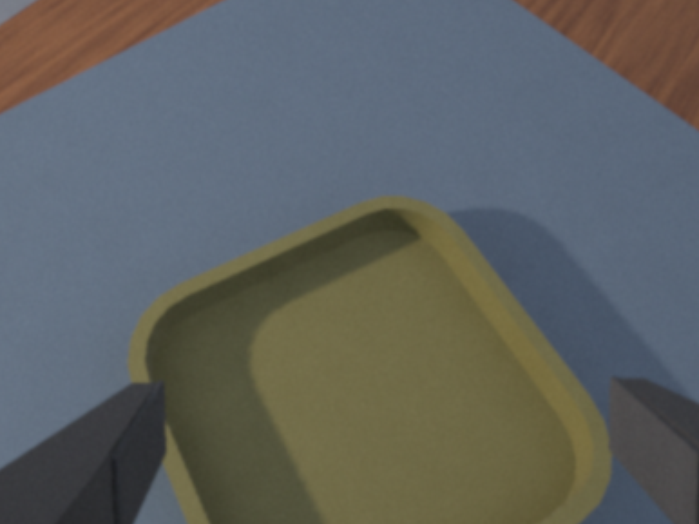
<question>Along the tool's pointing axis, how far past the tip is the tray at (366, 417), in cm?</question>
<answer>Approx. 18.3 cm.</answer>
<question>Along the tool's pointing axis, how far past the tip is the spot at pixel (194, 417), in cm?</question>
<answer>Approx. 17.9 cm.</answer>
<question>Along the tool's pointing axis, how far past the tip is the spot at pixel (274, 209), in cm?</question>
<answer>Approx. 25.2 cm.</answer>
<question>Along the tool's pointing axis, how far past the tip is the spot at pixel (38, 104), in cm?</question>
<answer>Approx. 29.0 cm.</answer>
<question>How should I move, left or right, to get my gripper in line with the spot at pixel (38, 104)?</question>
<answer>left</answer>
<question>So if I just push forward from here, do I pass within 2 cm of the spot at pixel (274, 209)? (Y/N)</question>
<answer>N.</answer>
